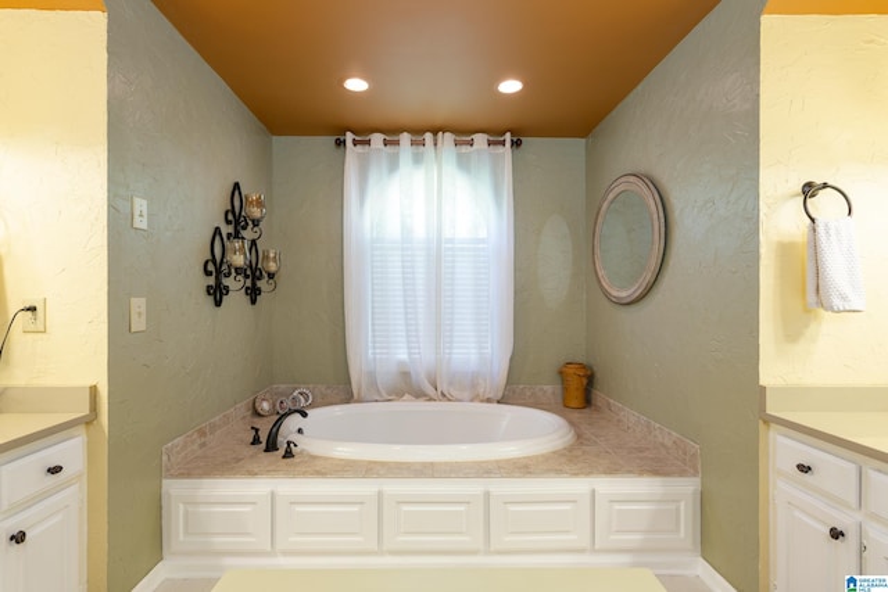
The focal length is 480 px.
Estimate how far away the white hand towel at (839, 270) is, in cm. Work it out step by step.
Opposite edges: (831, 219), (836, 313)
Physical size ~ 30.0 cm
Size in pixels = sqrt((836 - 831)**2 + (313 - 219)**2) = 94 px
Distance from the camera = focal length * physical size / size in pixels = 480 * 30.0 / 94 = 153.2 cm
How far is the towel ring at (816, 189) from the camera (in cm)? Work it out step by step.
Opposite edges: (802, 203), (852, 203)
Physical size ~ 16.8 cm
Size in pixels = 852 - 802 = 50 px
Distance from the camera = focal length * physical size / size in pixels = 480 * 16.8 / 50 = 161.3 cm
